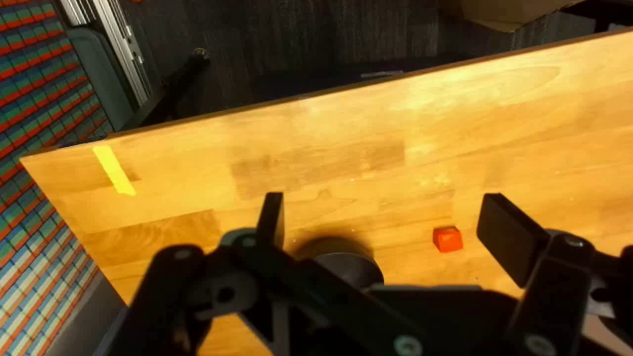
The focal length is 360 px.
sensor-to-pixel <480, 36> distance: 126.5 cm
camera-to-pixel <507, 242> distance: 14.0 cm
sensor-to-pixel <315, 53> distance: 124.8 cm
